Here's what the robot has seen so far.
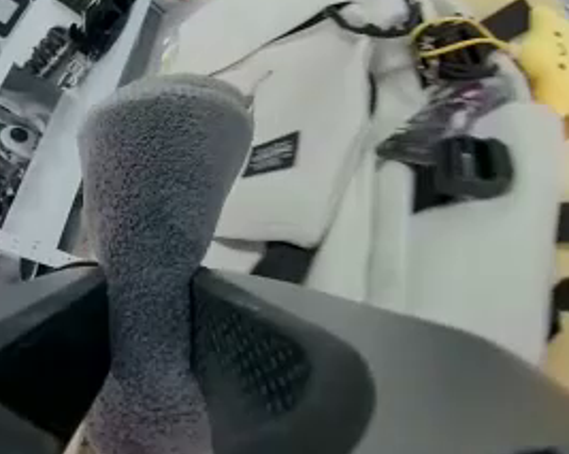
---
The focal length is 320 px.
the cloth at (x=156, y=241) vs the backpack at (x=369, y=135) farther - the backpack
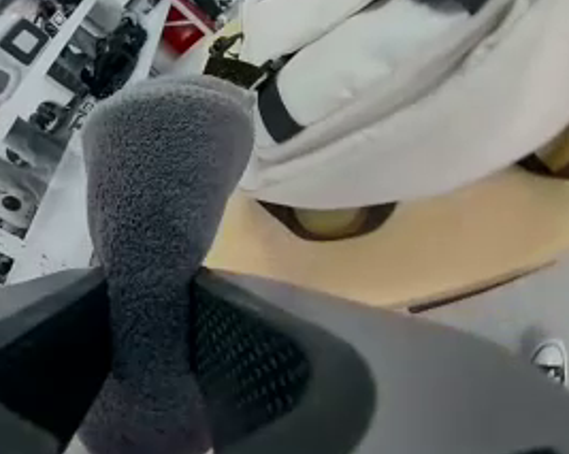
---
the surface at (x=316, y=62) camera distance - 10.3 inches
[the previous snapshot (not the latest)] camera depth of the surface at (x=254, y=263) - 8.7 inches
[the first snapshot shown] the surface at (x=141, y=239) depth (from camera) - 3.7 inches
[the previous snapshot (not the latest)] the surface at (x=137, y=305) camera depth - 4.0 inches
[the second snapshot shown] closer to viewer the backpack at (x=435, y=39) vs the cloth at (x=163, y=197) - the cloth
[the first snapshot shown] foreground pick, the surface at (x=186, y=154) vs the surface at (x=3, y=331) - the surface at (x=3, y=331)
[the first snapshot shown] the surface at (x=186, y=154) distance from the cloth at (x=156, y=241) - 1.1 inches
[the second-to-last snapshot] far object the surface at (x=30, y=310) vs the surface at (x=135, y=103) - the surface at (x=135, y=103)
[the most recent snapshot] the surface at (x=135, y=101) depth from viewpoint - 3.5 inches
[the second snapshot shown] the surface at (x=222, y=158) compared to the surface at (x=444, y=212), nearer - the surface at (x=222, y=158)
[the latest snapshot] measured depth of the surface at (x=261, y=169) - 11.9 inches
